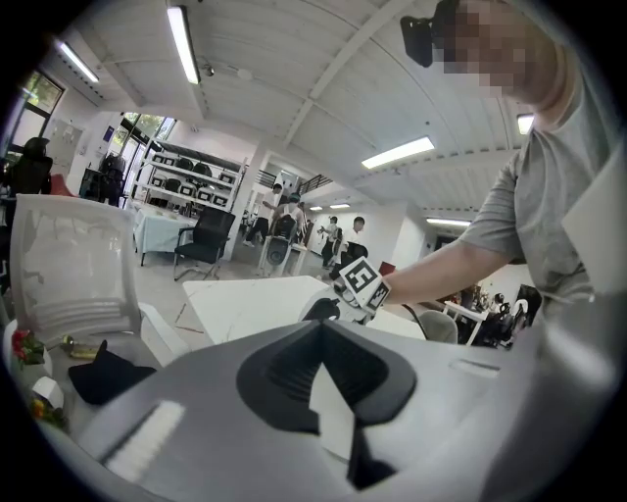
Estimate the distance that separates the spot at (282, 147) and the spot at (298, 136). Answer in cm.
49.9 centimeters
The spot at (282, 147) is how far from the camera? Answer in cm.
292.5 centimeters
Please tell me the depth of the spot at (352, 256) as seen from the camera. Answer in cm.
168.6 centimeters
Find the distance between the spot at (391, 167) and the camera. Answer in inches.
103.9 inches
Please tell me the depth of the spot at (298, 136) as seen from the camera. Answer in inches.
103.1 inches
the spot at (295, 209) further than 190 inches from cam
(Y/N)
N
